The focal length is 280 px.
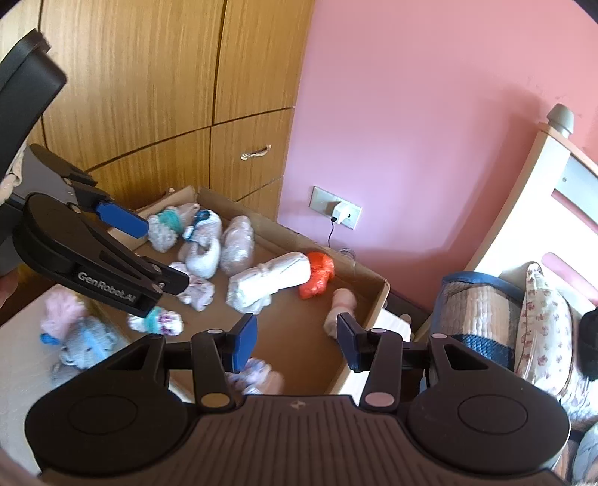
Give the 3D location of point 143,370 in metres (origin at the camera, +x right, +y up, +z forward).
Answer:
(-0.042, -0.031, 0.064)

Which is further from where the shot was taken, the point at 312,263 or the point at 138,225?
the point at 312,263

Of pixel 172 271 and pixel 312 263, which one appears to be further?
pixel 312 263

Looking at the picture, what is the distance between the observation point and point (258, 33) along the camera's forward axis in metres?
0.445

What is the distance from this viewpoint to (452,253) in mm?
719

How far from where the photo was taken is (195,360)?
74 mm

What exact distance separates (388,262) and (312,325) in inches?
24.68

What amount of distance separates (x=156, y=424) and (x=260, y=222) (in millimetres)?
326

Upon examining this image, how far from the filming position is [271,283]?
286 millimetres

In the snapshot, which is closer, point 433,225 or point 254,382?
point 254,382

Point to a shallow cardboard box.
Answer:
(373,298)

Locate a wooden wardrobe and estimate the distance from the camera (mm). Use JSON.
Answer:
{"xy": [168, 93], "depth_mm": 376}

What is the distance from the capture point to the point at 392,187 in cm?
72.4

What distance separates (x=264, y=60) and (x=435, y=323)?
28.33 inches

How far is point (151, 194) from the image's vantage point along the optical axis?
1.534ft

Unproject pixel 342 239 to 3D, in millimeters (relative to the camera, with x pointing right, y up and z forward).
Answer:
(148, 56, 906)

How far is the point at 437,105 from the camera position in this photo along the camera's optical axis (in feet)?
1.769

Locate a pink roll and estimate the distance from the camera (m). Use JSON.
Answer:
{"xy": [341, 302], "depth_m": 0.295}

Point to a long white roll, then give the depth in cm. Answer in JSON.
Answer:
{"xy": [272, 279], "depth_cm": 28.6}

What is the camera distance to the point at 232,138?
58.4 cm

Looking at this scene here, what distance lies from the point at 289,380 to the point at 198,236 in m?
0.184
